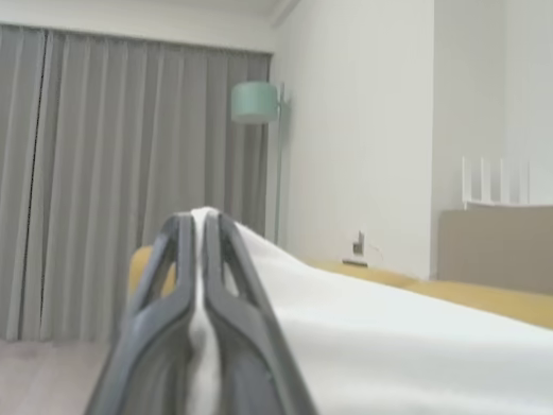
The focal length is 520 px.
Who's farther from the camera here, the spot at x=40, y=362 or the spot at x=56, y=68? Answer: The spot at x=56, y=68.
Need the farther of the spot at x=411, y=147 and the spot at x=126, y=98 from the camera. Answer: The spot at x=126, y=98.
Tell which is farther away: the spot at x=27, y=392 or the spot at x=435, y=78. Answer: The spot at x=27, y=392.
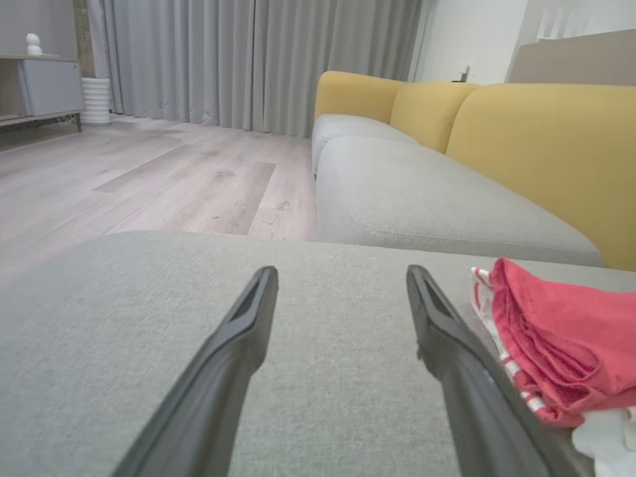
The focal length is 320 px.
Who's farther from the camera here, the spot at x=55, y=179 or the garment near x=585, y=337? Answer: The spot at x=55, y=179.
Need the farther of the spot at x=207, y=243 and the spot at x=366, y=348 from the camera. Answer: The spot at x=207, y=243.
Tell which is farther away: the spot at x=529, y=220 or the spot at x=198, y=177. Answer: The spot at x=198, y=177.
